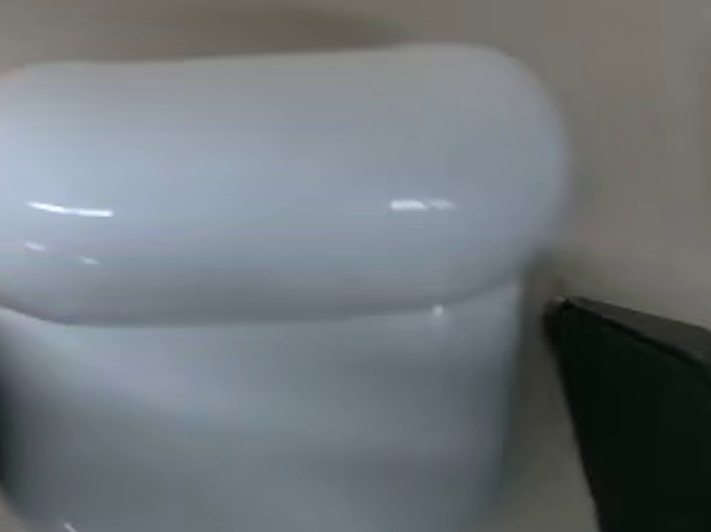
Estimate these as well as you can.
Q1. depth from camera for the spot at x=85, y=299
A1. about 0.075 m

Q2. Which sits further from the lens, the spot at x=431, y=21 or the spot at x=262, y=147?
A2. the spot at x=431, y=21

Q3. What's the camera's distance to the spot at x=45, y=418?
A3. about 0.083 m

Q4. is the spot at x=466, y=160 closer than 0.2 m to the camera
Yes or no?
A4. yes

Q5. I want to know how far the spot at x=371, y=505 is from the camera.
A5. about 0.088 m

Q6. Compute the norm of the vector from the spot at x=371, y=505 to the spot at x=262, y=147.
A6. about 0.034 m

